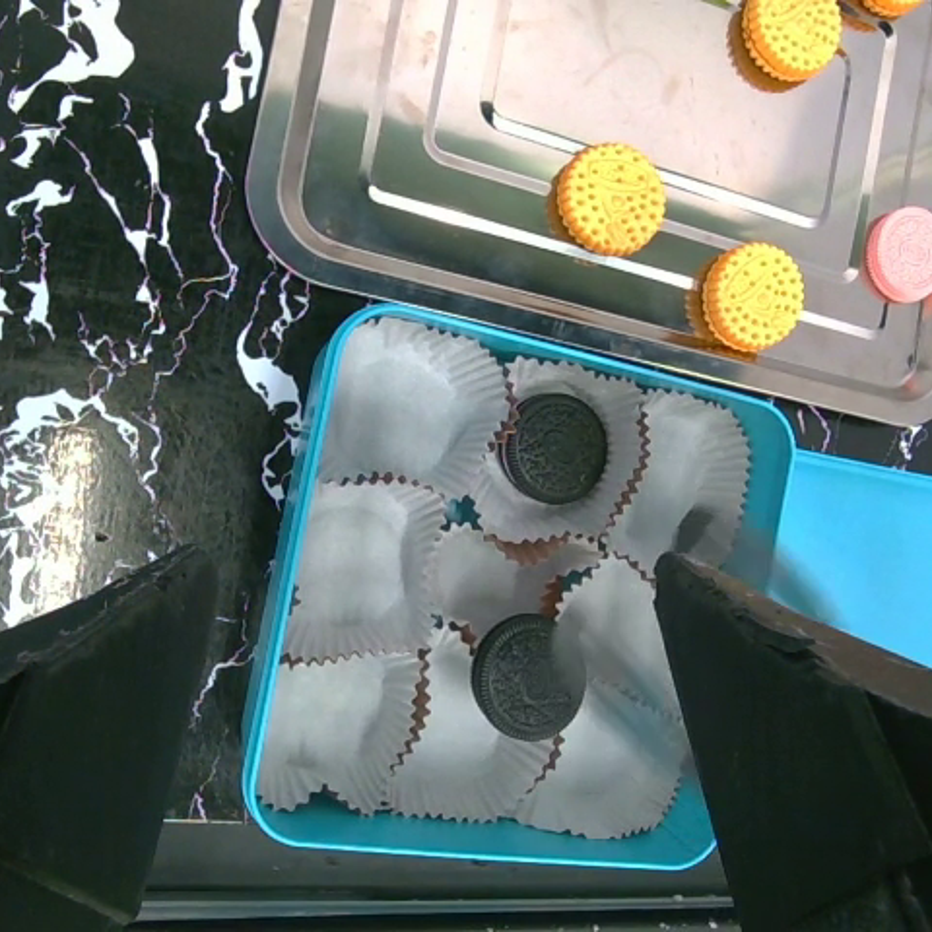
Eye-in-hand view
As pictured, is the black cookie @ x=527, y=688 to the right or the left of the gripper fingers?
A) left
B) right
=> B
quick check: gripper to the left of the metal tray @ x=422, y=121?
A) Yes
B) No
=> B
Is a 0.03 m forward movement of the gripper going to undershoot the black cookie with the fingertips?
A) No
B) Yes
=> B
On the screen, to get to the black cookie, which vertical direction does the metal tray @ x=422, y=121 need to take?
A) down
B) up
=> A
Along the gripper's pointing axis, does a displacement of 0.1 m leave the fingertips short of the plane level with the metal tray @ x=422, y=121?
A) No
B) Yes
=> B
